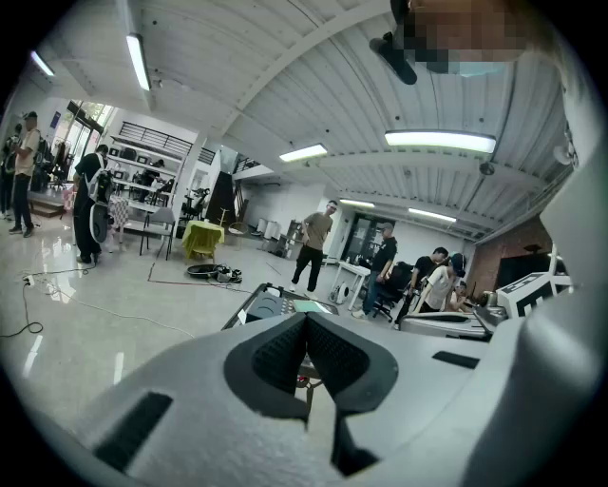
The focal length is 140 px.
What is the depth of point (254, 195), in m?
7.122
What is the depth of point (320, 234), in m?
2.430
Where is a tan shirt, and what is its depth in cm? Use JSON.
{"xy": [319, 224], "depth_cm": 239.3}
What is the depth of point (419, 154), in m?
1.691
